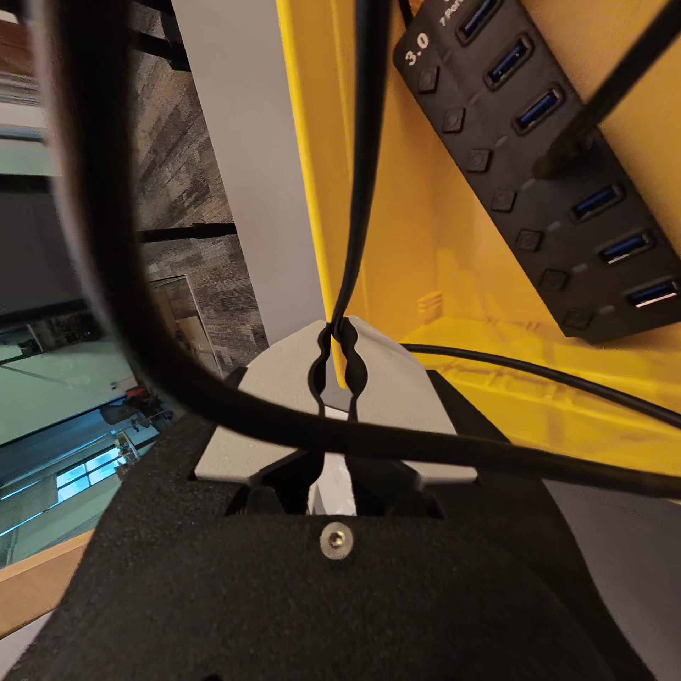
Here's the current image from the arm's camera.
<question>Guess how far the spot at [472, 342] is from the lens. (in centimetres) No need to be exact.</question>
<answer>17 cm</answer>
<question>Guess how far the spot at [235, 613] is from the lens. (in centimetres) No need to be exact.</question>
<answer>4 cm</answer>
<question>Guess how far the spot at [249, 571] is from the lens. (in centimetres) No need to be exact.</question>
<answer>5 cm</answer>
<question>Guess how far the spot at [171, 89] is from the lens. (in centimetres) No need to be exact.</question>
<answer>157 cm</answer>
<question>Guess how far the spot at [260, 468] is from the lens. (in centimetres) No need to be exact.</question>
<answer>6 cm</answer>
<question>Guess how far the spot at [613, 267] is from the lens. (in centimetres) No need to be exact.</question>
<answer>12 cm</answer>
